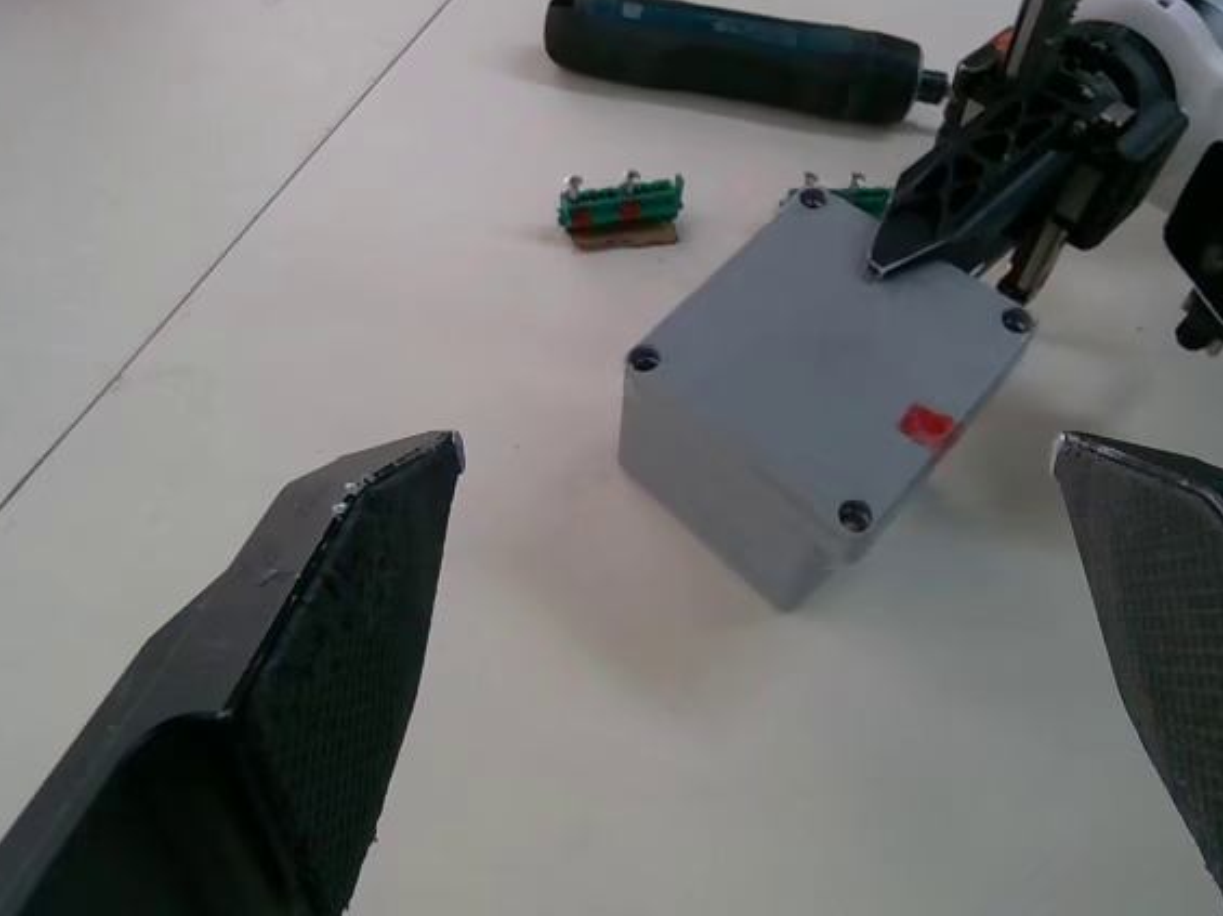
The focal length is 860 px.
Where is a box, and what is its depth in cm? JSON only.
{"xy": [817, 408], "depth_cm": 19.8}
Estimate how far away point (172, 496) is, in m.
0.237
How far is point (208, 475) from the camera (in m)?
0.242
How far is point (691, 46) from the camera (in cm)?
37.4
